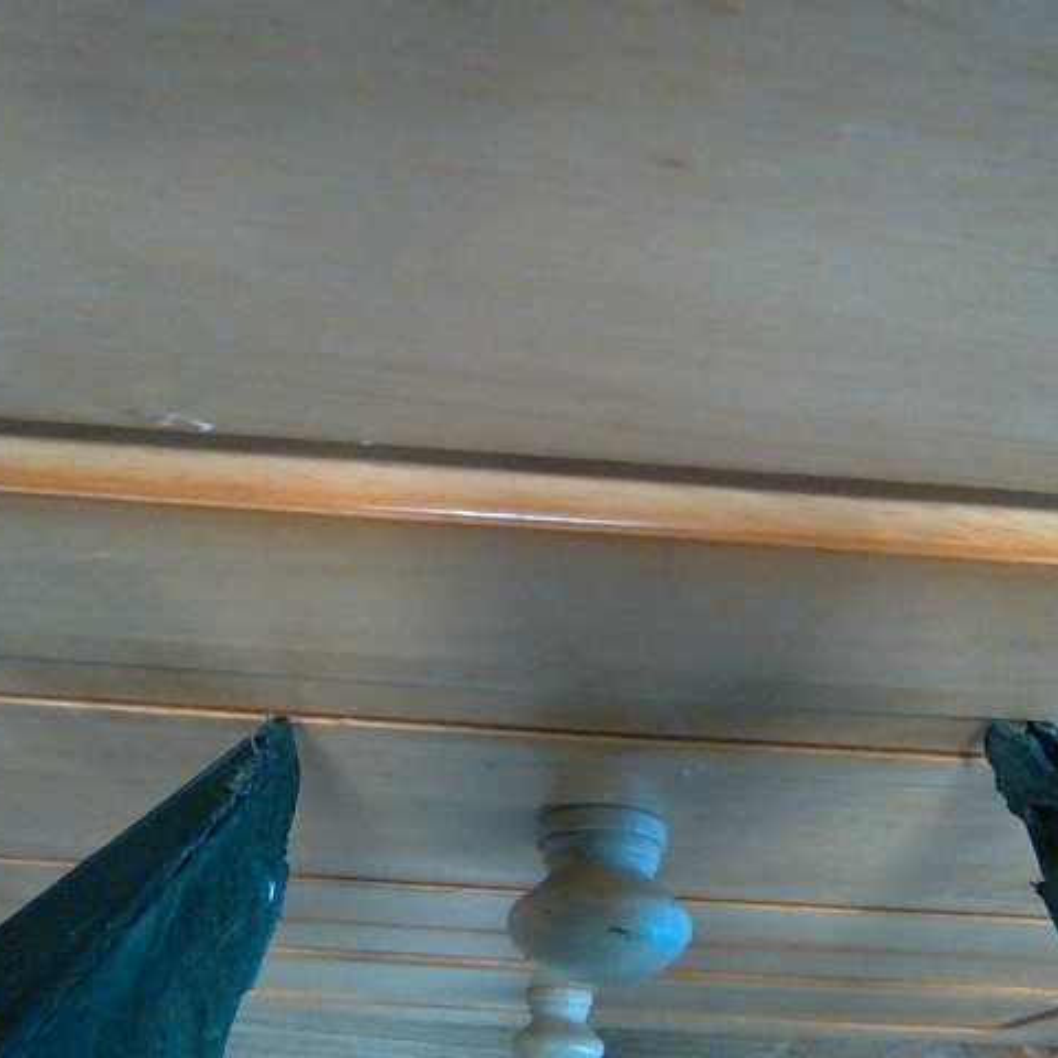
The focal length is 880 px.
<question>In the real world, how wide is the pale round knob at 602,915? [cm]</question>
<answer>1.9 centimeters</answer>
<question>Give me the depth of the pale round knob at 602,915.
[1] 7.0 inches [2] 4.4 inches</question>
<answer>2</answer>
